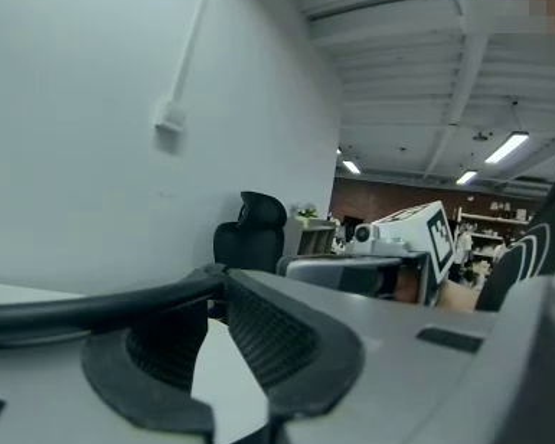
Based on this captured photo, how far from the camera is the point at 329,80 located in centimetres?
178.5

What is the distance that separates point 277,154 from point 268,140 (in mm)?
129

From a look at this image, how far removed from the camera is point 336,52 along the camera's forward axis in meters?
1.71

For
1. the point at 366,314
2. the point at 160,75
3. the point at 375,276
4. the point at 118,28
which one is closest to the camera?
the point at 366,314

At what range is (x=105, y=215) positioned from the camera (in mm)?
522

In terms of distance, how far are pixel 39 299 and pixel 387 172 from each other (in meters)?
5.96

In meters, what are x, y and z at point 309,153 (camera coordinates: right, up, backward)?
(0.255, 0.509, -1.637)

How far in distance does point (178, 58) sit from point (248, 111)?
437 mm

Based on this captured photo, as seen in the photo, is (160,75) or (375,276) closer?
(375,276)

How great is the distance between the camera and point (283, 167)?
4.391ft

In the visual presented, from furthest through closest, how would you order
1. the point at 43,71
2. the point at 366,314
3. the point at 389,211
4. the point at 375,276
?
the point at 389,211, the point at 43,71, the point at 375,276, the point at 366,314

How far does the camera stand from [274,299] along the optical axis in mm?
89

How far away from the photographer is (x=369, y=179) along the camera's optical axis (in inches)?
203.61

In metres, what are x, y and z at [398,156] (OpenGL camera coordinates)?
(2.488, 1.185, -4.217)

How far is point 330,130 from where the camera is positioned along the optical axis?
1981mm

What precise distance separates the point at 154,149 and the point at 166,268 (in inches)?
18.04

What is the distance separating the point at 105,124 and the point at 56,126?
139mm

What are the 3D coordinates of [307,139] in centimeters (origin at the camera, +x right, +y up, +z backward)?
(24.3, 60.0, -156.6)

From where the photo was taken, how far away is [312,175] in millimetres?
1756

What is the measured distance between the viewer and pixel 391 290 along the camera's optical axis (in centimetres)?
20.2

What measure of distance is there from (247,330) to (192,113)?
78.1 cm

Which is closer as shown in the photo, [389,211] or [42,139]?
[42,139]

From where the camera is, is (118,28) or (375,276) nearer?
(375,276)
